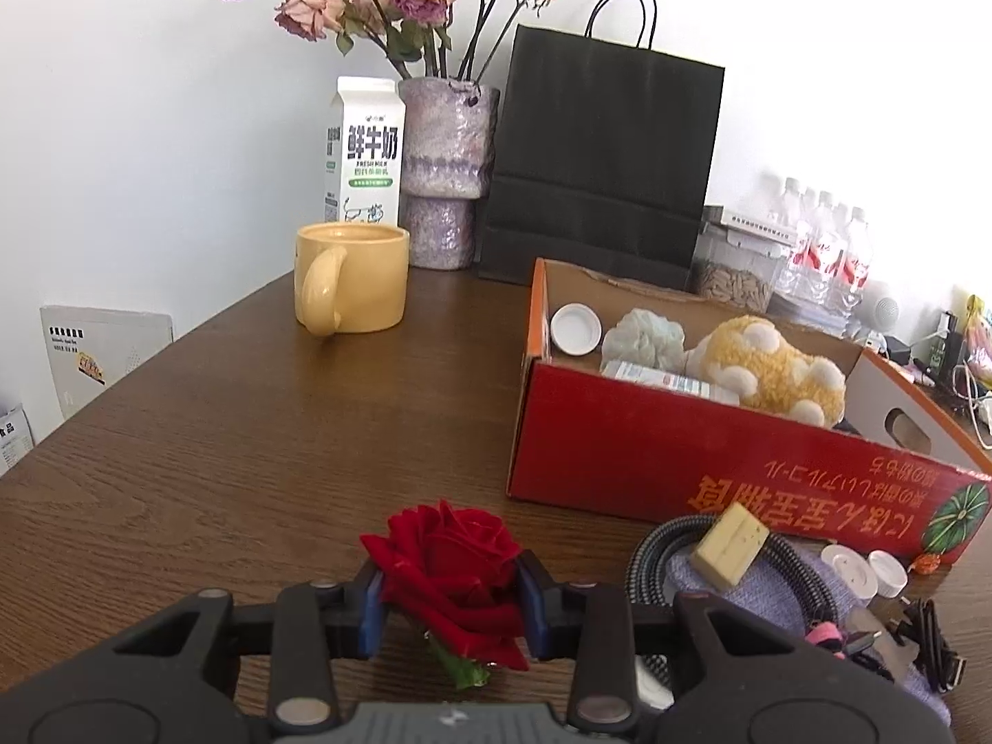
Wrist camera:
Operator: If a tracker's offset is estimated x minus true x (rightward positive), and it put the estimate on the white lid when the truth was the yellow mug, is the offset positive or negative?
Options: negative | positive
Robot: positive
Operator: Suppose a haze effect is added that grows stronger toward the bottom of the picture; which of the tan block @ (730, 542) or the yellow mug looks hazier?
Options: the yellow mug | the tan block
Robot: the tan block
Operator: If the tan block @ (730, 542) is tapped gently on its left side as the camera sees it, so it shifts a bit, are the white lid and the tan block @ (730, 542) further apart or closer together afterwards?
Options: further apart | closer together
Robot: further apart
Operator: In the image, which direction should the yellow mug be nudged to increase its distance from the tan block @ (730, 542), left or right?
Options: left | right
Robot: left
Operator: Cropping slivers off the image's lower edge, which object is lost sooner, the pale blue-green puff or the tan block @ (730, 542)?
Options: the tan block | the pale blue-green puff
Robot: the tan block
